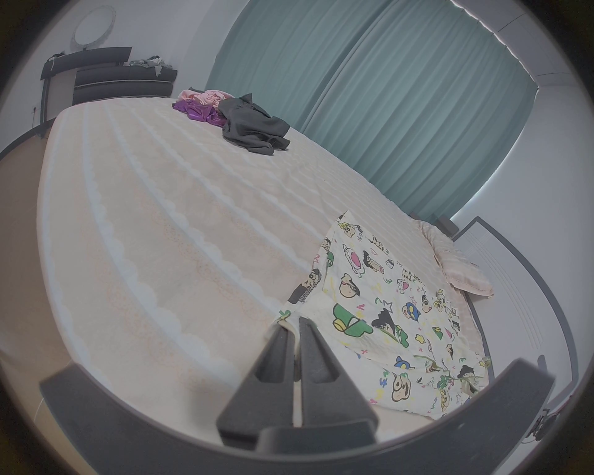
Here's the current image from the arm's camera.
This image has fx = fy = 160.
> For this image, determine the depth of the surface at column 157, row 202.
Approximately 15.5 centimetres.
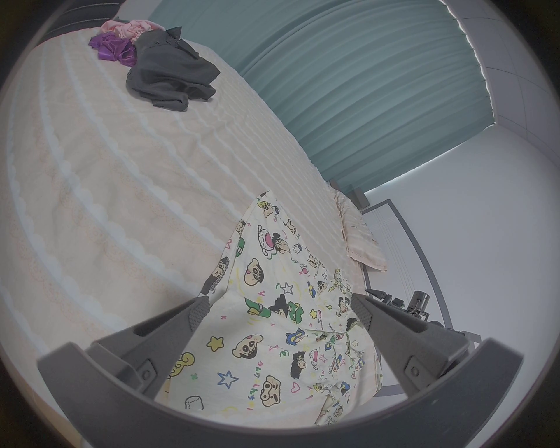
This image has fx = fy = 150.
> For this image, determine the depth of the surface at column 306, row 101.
Approximately 107.7 centimetres.
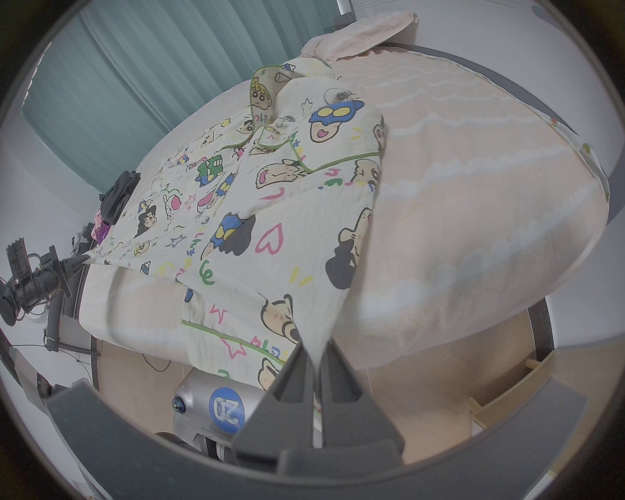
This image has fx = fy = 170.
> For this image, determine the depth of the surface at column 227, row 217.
Approximately 13.5 centimetres.
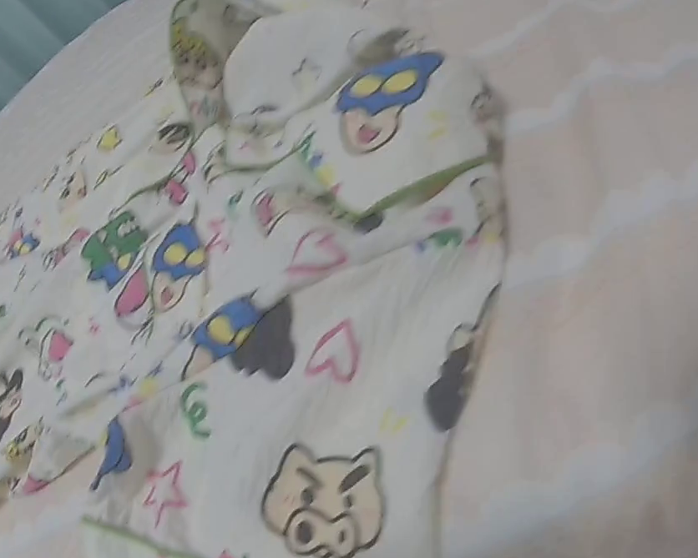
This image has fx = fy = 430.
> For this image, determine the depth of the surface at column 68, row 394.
Approximately 21.8 centimetres.
